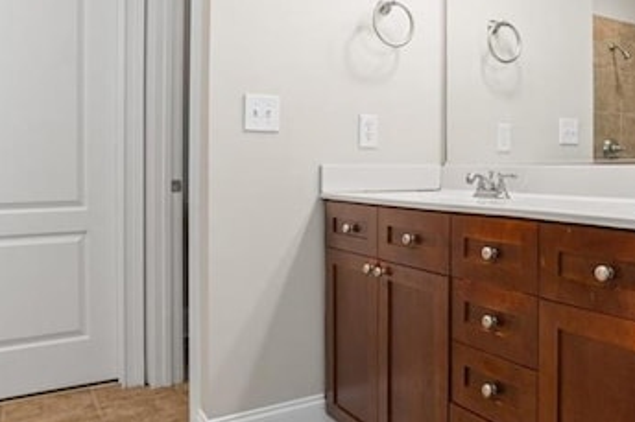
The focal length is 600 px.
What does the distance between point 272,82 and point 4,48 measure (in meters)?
1.31

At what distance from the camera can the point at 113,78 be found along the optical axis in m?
2.76

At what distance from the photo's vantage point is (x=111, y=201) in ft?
9.23

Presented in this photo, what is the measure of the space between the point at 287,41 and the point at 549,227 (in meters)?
1.18

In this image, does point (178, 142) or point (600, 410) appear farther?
point (178, 142)

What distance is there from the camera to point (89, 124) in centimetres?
275

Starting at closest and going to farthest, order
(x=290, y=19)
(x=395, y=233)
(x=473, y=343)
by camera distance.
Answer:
1. (x=473, y=343)
2. (x=395, y=233)
3. (x=290, y=19)

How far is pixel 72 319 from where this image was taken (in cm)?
281

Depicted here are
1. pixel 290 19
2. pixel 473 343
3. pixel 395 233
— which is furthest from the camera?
pixel 290 19

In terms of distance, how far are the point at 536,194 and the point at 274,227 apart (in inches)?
34.8

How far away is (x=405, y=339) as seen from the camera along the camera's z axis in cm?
169

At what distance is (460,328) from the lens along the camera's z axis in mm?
1469

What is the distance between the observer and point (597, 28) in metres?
1.74

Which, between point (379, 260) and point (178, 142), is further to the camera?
point (178, 142)

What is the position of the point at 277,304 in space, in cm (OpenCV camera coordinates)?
(-12, 31, 207)

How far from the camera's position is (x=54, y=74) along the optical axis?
2.69m

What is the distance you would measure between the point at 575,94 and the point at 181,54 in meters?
1.70

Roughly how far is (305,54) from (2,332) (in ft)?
5.73

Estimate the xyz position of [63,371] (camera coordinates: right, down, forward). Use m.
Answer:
(-1.07, 0.68, 2.81)

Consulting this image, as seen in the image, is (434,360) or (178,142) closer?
(434,360)

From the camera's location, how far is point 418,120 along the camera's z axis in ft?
7.48

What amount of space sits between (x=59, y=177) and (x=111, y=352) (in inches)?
32.0

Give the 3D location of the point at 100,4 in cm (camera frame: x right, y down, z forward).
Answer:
(-94, -92, 273)
